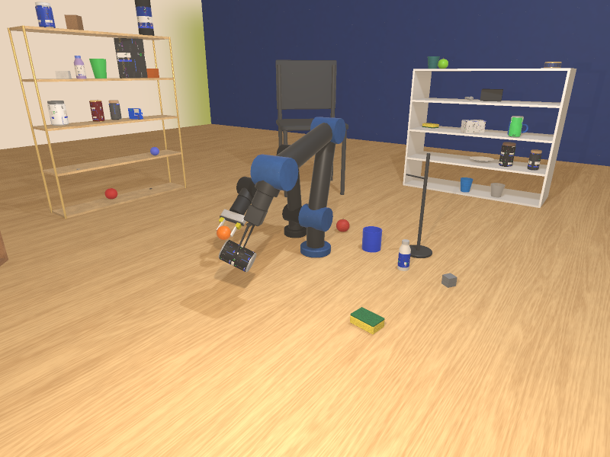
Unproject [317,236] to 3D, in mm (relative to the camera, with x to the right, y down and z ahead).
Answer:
(56, 35, 1799)

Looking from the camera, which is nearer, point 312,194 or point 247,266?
point 247,266

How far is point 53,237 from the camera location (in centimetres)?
203.3

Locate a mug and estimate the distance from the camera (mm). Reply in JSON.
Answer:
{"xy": [371, 239], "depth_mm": 1840}

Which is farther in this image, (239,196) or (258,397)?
(239,196)

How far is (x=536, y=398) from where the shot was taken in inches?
40.48

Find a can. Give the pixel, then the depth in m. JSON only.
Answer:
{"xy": [241, 257], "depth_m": 1.356}

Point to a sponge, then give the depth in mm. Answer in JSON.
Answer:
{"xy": [367, 320], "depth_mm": 1293}

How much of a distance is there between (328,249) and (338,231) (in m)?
0.313

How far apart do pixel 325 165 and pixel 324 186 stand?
8.8cm

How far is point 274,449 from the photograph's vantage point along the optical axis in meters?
0.890

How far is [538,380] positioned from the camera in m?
1.089

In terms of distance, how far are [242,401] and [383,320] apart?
0.514 m

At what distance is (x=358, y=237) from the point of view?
203.5cm

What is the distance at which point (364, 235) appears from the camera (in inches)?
73.26

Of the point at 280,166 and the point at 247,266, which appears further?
the point at 247,266

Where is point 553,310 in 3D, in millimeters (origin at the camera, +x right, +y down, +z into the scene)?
(864, 284, 1410)

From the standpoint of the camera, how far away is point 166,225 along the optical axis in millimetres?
2196

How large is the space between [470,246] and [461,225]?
0.283m

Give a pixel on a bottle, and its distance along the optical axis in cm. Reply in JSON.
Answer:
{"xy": [404, 256], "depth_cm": 166.5}

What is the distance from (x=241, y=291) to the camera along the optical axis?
1.532 m
